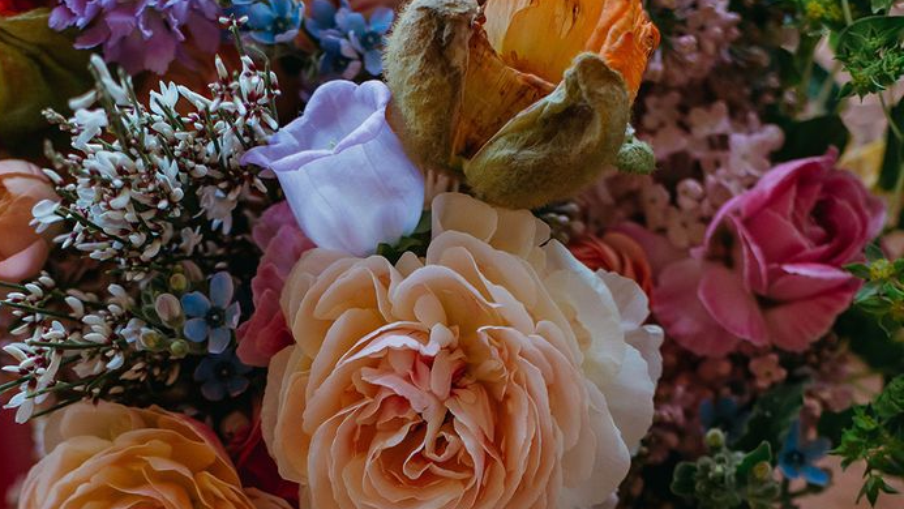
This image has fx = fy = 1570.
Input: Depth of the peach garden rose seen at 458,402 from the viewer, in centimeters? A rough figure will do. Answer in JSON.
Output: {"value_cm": 36}
